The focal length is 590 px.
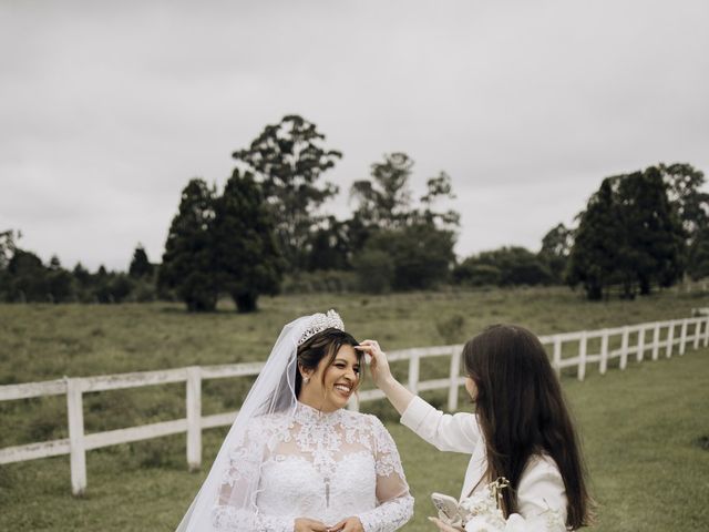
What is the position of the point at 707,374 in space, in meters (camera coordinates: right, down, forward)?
(8.54, 2.61, 14.34)

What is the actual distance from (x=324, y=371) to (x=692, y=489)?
17.3 ft

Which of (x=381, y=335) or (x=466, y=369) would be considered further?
(x=381, y=335)

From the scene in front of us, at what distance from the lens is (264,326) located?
2367 centimetres

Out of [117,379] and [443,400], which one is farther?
[443,400]

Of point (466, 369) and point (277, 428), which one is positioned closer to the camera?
point (466, 369)

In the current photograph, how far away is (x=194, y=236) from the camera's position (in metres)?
32.1

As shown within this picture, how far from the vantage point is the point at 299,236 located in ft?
183

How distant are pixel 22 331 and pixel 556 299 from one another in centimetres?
3382

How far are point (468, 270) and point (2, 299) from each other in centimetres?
4603

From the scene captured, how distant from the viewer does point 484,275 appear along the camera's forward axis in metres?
66.3

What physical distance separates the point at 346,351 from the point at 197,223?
102ft

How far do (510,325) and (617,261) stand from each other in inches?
1635

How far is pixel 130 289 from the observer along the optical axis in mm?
42062

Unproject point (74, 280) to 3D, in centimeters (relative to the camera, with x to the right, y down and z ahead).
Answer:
(-2081, 111, 4406)

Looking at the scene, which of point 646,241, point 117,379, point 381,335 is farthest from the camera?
point 646,241

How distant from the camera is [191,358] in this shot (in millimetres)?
14672

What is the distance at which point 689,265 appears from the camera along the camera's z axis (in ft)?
183

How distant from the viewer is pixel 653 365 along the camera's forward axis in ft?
53.8

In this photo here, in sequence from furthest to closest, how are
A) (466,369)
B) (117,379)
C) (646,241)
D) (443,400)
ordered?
(646,241) → (443,400) → (117,379) → (466,369)

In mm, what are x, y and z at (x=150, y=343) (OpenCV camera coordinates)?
(-5867, 2210, 17000)

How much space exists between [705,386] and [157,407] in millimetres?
10953

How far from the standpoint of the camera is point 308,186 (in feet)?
180
